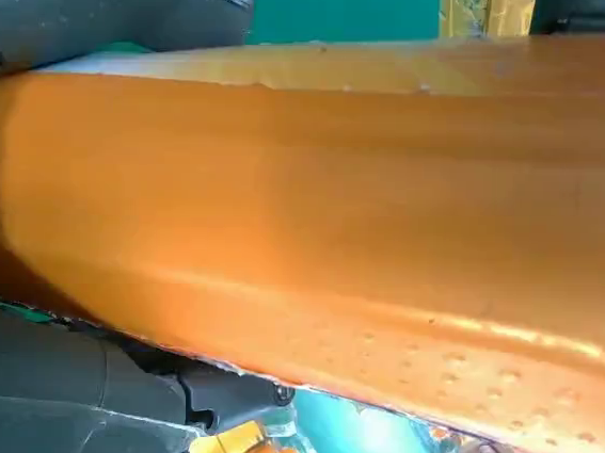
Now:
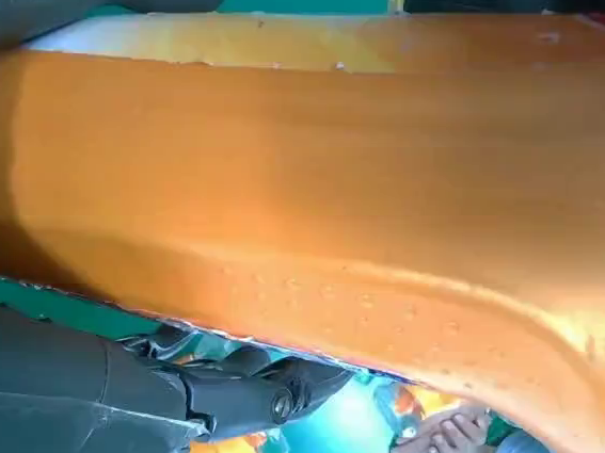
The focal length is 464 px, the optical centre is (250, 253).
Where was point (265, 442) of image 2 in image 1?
out of view
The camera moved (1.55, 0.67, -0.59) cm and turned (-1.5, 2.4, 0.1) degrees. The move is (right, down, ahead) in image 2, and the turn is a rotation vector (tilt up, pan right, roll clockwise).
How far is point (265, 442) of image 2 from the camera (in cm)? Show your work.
Match in image 1: out of view, so can't triangulate
Depth by eye ≈ 40.4 cm
